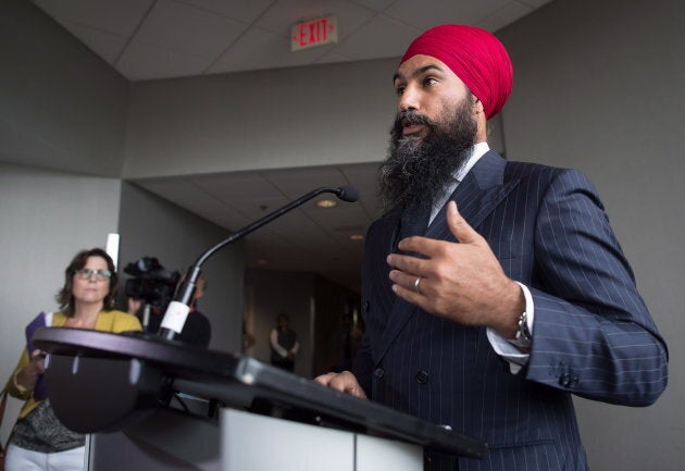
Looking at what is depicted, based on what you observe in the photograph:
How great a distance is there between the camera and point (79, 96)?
161 inches

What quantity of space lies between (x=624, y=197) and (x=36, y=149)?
396 cm

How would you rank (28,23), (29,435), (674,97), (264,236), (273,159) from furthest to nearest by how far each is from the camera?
(264,236)
(273,159)
(28,23)
(674,97)
(29,435)

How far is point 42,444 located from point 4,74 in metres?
2.58

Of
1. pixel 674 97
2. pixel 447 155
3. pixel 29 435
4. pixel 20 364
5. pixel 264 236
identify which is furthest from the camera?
pixel 264 236

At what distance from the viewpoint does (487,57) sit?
115cm

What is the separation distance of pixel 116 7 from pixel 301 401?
12.3 ft

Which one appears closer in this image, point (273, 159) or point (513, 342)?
point (513, 342)

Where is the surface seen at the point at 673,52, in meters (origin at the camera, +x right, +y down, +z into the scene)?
(1.78, -0.98, 2.89)

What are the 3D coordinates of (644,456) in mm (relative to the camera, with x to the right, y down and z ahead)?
(1574, 1151, 2809)

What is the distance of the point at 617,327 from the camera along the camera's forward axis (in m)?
0.68

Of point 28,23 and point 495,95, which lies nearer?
point 495,95

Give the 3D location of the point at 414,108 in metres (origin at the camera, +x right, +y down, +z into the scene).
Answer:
(0.15, -0.26, 1.12)

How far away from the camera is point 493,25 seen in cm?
370

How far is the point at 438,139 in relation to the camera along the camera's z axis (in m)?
1.09

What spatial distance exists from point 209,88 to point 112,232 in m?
1.43

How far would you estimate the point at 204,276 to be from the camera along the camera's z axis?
5.66 meters

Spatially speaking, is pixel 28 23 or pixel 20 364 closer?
pixel 20 364

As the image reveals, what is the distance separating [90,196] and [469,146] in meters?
4.13

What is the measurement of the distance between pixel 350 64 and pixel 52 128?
7.36 feet

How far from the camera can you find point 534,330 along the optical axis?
63 centimetres

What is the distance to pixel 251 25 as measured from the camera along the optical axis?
366 centimetres

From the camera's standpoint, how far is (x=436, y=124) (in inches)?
43.3
